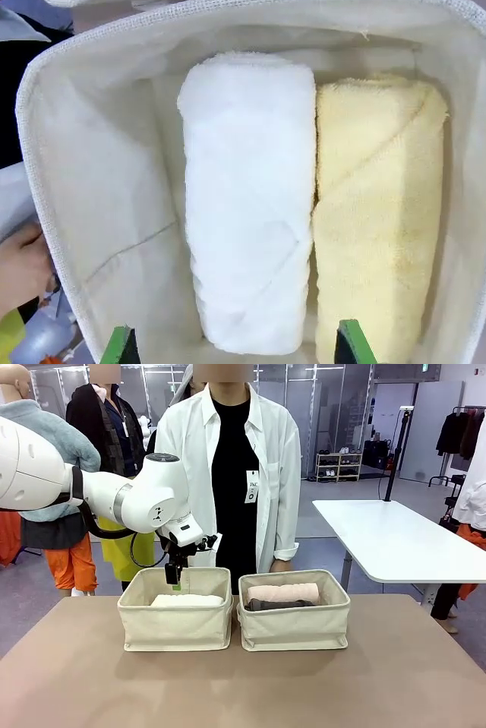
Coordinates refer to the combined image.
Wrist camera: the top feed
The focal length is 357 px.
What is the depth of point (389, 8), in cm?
10.5
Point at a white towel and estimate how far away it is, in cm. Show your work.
Pixel: (249, 199)
Edge pixels: (185, 203), (312, 203)
Apparent span = 312 - 185 = 127 px
Actual span ~ 7.9 cm
Distance = focal length * actual span / apparent span = 357 * 7.9 / 127 = 22.2 cm
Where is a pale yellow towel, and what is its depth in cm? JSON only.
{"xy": [377, 219], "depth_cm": 19.2}
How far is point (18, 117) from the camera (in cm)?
14.4
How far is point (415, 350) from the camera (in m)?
0.231
